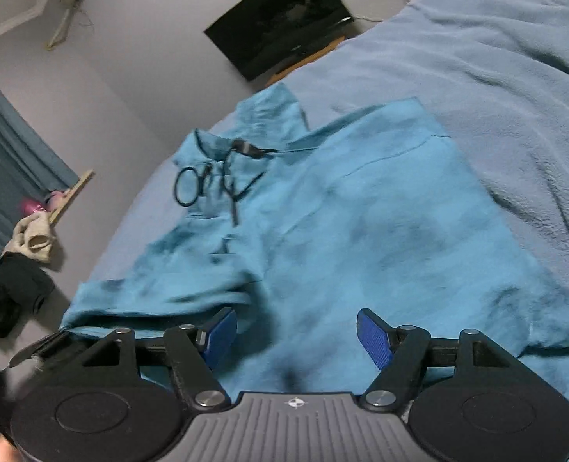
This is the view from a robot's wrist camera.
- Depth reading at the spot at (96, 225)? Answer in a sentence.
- The depth is 5.7 feet.
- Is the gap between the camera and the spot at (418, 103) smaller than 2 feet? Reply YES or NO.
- YES.
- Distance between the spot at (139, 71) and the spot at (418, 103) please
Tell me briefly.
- Best guess: 7.5 feet.
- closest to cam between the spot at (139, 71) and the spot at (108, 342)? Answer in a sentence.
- Pretty sure it's the spot at (108, 342).
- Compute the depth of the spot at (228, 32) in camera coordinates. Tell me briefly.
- 4.7 feet from the camera.
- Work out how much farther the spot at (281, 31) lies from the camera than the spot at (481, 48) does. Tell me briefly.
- Estimated 3.5 feet.
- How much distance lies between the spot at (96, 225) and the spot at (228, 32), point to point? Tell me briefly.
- About 5.0 feet.
